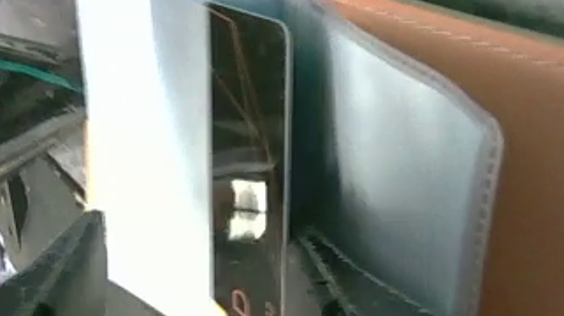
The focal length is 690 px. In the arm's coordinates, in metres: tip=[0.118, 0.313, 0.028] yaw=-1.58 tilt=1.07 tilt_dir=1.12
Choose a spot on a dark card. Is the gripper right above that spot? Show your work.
Dark card: at (250, 181)
Where the gripper would land: (211, 221)
Gap right in the image ≈ 0.012 m
Gap up in the image ≈ 0.016 m
Image right, in the arm's axes = (cos(yaw), sin(yaw)) = (cos(-1.58), sin(-1.58)) = (-0.009, -1.000)
Image up, in the arm's axes = (-sin(yaw), cos(yaw)) = (1.000, -0.009)
Move = gap right · image right + gap up · image up = 0.012 · (-0.009, -1.000) + 0.016 · (1.000, -0.009) = (0.016, -0.012) m
Goal = tip + move = (0.118, 0.313) + (0.016, -0.012) = (0.134, 0.301) m
Length of the move = √(0.016² + (-0.012)²) = 0.02000 m
Lined up (within 0.02 m)? 0.02000 ≥ 0.02, so no
